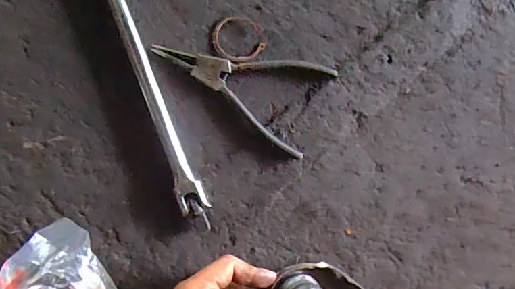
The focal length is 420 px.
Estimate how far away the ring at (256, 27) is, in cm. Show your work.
Edges: (211, 43), (266, 43)
Physical span across the view: about 5.3 cm
Span in pixels = 266 - 211 = 55 px
Depth = focal length * physical span / span in pixels = 420 * 5.3 / 55 = 40.5 cm
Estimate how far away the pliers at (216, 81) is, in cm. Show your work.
Edges: (151, 46), (302, 158)
Physical span across the view: about 18.0 cm
Span in pixels = sqrt((302 - 151)^2 + (158 - 46)^2) = 188 px
Depth = focal length * physical span / span in pixels = 420 * 18.0 / 188 = 40.2 cm
